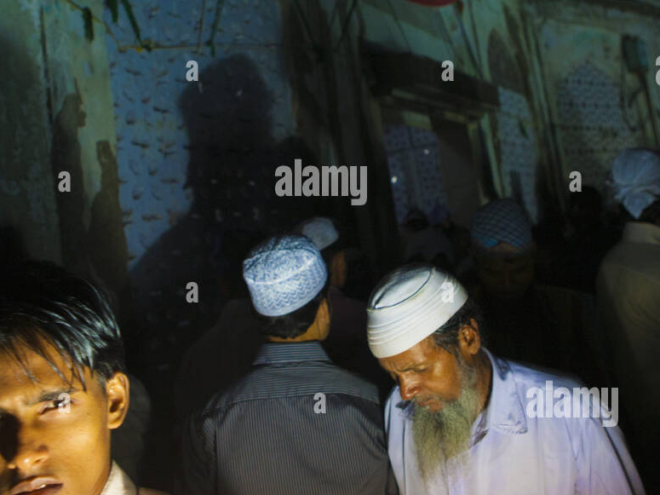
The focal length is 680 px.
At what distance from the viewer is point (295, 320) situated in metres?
2.05

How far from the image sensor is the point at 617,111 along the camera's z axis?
555 inches

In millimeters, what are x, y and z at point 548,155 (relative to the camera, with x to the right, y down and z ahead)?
(3885, -1641, 12126)

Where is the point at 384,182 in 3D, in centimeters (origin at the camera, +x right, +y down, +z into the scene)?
(57, -68, 716)

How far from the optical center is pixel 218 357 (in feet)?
9.43

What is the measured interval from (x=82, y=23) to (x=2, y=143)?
0.98 m

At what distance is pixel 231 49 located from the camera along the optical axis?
5.38 metres

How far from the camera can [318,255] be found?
2170 millimetres

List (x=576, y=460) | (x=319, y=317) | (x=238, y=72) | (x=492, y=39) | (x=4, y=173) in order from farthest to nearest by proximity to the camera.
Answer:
(x=492, y=39), (x=238, y=72), (x=4, y=173), (x=319, y=317), (x=576, y=460)

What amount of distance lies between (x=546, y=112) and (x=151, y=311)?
9.85 m

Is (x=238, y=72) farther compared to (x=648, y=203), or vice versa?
(x=238, y=72)

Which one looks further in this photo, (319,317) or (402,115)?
(402,115)

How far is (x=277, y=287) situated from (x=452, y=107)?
23.6ft

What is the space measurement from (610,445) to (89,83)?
11.7 feet

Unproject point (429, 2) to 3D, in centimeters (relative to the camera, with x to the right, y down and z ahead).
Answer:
(95, -233, 642)

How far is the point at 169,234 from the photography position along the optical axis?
4.59m

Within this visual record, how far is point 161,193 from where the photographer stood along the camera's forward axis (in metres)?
4.56

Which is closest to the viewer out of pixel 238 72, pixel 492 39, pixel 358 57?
pixel 238 72

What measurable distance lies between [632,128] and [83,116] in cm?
1291

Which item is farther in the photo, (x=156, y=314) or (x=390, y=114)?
(x=390, y=114)

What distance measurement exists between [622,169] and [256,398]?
2.05 m

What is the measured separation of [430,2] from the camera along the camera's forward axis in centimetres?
643

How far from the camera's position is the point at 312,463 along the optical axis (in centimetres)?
193
